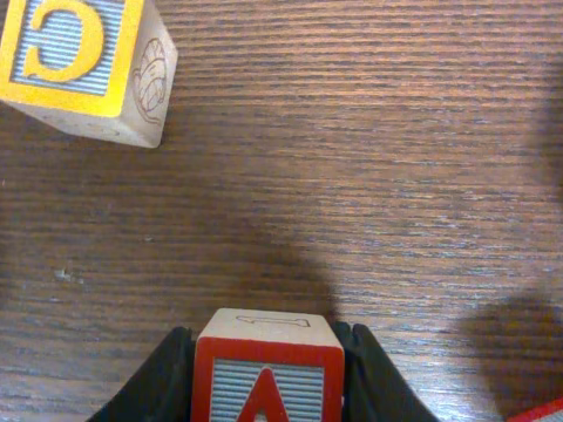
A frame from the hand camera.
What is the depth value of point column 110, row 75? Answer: Depth: 81 millimeters.
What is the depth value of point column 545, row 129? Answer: Depth: 116 millimeters.
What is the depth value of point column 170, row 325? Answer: Depth: 108 millimeters.
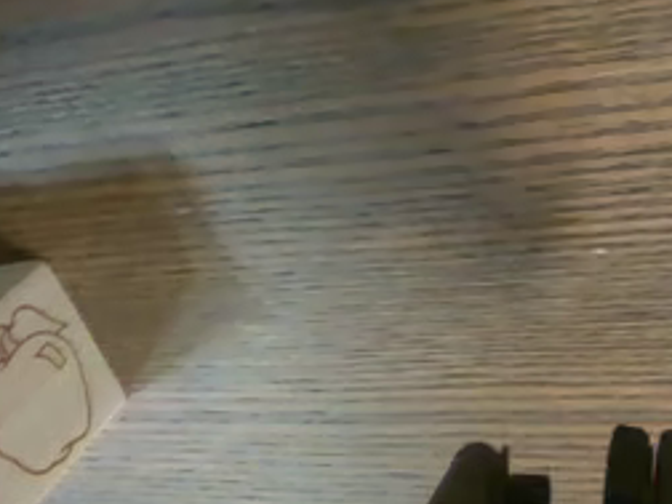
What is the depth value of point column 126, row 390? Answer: Depth: 164 millimeters.
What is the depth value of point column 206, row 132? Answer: Depth: 126 millimeters.
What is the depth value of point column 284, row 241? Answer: Depth: 132 millimeters.
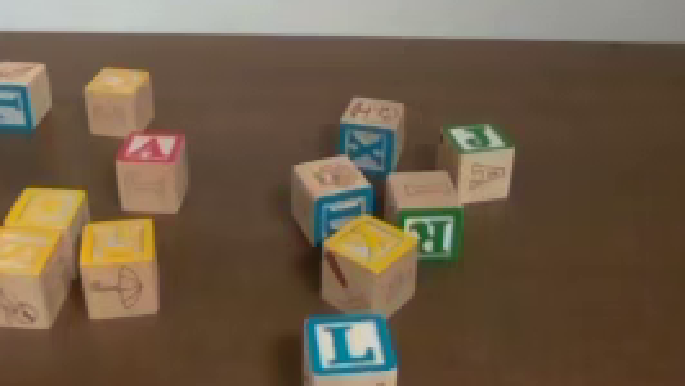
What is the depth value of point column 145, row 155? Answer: Depth: 418 millimeters.
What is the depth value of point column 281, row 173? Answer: Depth: 462 millimeters.
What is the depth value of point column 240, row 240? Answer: Depth: 410 millimeters.
